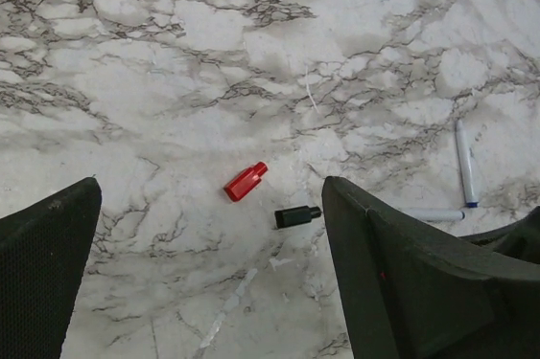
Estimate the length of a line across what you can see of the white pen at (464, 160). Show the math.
Actual size ≈ 8.1 cm
Edge pixels: (458, 120), (472, 207)
Size in pixels = √((472 − 458)² + (207 − 120)²) = 88 px
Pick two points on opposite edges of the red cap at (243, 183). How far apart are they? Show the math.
Actual size ≈ 3.6 cm
Edge pixels: (228, 196), (265, 165)
Size in pixels = √((265 − 228)² + (196 − 165)²) = 48 px
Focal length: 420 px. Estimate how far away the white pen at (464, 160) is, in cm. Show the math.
Depth = focal length × actual size ÷ size in pixels = 420 × 8.1 ÷ 88 = 38.7 cm
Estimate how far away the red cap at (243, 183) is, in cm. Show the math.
Depth = focal length × actual size ÷ size in pixels = 420 × 3.6 ÷ 48 = 31.5 cm
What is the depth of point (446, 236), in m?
0.09
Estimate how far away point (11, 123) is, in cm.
25.7
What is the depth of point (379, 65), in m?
0.38
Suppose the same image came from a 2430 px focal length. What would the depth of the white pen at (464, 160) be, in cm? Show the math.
Depth = focal length × actual size ÷ size in pixels = 2430 × 8.1 ÷ 88 = 223.7 cm
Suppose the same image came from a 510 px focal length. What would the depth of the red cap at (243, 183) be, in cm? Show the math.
Depth = focal length × actual size ÷ size in pixels = 510 × 3.6 ÷ 48 = 38.2 cm
